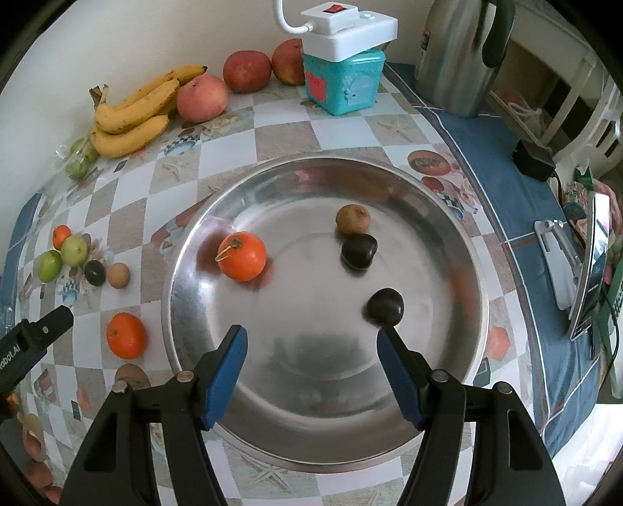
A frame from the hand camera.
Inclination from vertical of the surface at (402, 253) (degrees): 86°
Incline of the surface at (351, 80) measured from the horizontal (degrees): 86°
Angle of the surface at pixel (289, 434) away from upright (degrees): 33°
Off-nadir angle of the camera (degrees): 23°
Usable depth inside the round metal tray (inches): 1.2 inches
